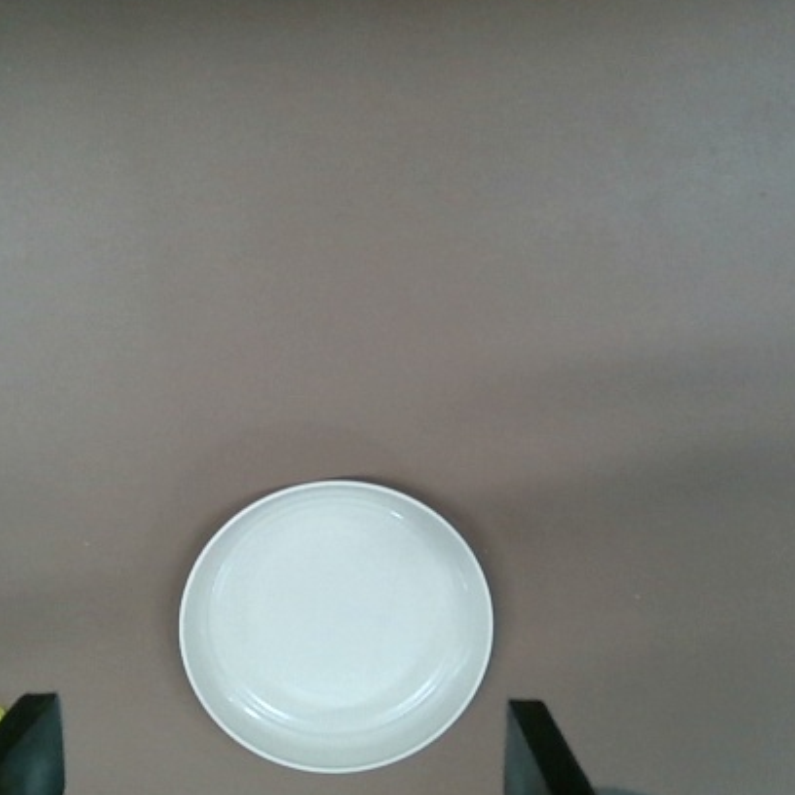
**How far should the end effector advance along its axis to be level with the plate seen at x=338, y=608? (in centimeters) Leave out the unit.**
32.5

**Looking at the image, how far left or right of the fingertips is the plate seen at x=338, y=608? (in centimeters) Leave out the unit. Positive means right.**
1.3

